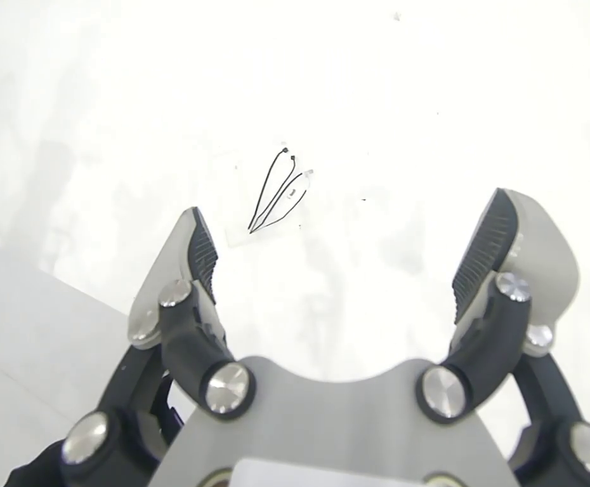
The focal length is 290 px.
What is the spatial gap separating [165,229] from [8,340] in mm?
272

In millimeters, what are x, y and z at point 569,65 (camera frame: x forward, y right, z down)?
(191, 242, -155)

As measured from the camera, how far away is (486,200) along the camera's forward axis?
236mm

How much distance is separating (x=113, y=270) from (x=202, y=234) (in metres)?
0.328

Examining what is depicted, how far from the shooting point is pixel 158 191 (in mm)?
352

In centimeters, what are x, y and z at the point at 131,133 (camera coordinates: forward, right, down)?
(35.1, -19.2, -13.5)

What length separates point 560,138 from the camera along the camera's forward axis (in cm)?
20.6

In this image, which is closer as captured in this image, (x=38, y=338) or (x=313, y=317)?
(x=313, y=317)

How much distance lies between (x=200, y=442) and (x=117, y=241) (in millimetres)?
373

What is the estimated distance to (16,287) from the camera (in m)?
0.441

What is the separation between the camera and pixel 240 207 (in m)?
0.321

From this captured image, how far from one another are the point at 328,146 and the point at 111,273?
0.302 m

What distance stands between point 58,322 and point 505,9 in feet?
1.998

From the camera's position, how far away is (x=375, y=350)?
11.80 inches

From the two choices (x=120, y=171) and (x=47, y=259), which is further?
(x=47, y=259)

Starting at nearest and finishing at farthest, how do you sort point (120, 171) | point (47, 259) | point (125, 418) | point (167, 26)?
point (125, 418) < point (167, 26) < point (120, 171) < point (47, 259)

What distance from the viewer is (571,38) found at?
186 mm

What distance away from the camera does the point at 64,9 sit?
0.354m

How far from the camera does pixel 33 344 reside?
17.53 inches

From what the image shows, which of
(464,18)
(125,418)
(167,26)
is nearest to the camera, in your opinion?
(125,418)

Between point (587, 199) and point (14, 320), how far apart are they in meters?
0.665

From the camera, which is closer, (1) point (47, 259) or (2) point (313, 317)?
(2) point (313, 317)

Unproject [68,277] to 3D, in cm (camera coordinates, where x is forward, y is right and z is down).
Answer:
(41.1, -27.1, 3.3)
